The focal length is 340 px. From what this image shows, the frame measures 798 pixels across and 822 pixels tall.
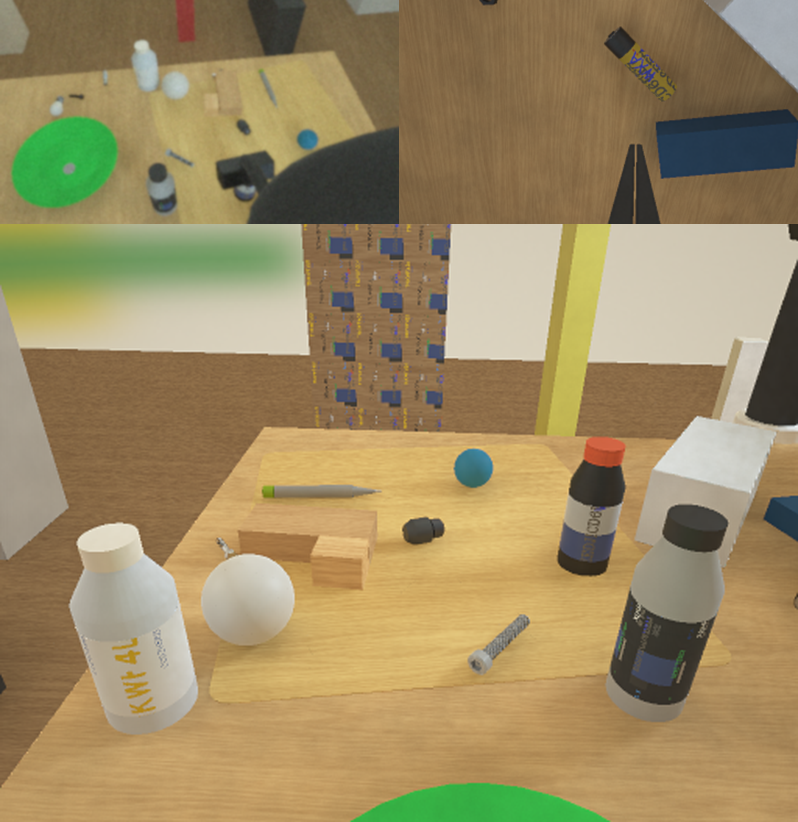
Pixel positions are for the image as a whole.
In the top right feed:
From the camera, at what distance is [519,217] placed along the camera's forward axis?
35.7 centimetres

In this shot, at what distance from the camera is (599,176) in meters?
0.323

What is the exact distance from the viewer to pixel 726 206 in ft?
1.055

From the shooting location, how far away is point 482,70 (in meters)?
0.290

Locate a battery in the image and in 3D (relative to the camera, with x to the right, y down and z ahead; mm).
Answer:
[640, 64], at (33, -36, 251)

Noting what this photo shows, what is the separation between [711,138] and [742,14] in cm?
11.7

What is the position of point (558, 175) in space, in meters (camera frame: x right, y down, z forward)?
(-0.037, 0.062, 0.328)

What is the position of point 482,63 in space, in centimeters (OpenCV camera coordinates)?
(-9.3, -3.9, 28.7)

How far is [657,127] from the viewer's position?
281 millimetres

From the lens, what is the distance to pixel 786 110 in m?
0.267

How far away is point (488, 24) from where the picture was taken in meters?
0.273

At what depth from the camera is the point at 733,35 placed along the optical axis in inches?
9.86

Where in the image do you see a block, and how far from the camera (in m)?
(727,144), 0.264 m
